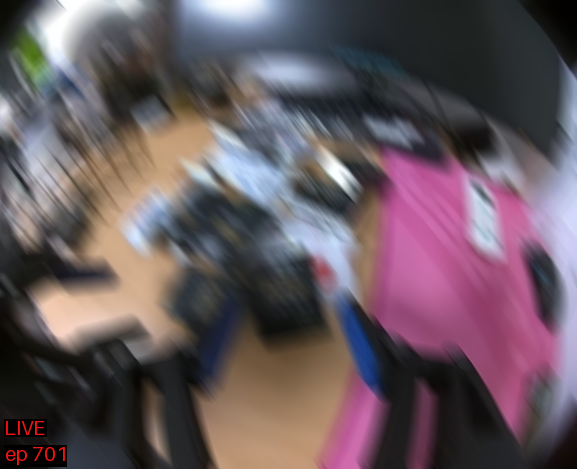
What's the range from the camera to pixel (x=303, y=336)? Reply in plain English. Pixel (x=303, y=336) appears at a camera distance of 137 mm.
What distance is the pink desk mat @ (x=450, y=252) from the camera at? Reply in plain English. From the viewpoint of this photo, the pink desk mat @ (x=450, y=252) is 176 mm away.
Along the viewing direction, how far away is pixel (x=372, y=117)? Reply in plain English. Pixel (x=372, y=117) lies at roughly 255 mm from the camera.
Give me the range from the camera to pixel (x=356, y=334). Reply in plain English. Measured from the camera, pixel (x=356, y=334) is 89 mm away.
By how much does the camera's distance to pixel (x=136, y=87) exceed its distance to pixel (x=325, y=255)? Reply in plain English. The difference in camera distance, pixel (x=136, y=87) minus pixel (x=325, y=255), is 135 mm.
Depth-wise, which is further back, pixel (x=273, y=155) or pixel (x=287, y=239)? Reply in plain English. Of pixel (x=273, y=155) and pixel (x=287, y=239), the more distant from the viewpoint is pixel (x=273, y=155).
